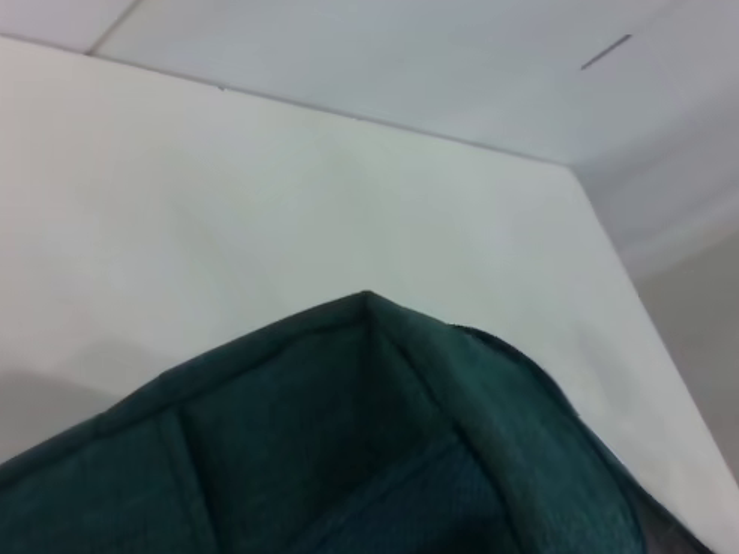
Who's closer to the camera, the spot at pixel [735, 358] or the spot at pixel [54, 307]?
A: the spot at pixel [54, 307] B: the spot at pixel [735, 358]
A
How much further from the camera does the spot at pixel [580, 275] appear to be than the spot at pixel [205, 185]?
A: 0.512 m B: 0.337 m
B
distance camera the spot at pixel [576, 233]
A: 0.842 m B: 1.576 m
A
Checking: how far is the spot at pixel [576, 233] from the spot at pixel [205, 185]?
A: 0.460 m B: 0.213 m
A
What is the distance between the camera and the spot at pixel [676, 385]?
A: 1.236 m B: 0.877 m C: 0.623 m
B
Compute the depth of the spot at pixel [83, 65] in camera coordinates.
A: 0.439 m B: 0.125 m C: 0.234 m
A
